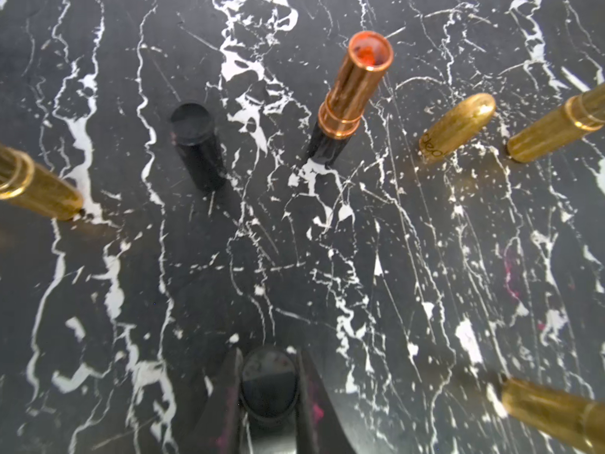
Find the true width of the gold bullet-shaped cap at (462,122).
0.7 inches.
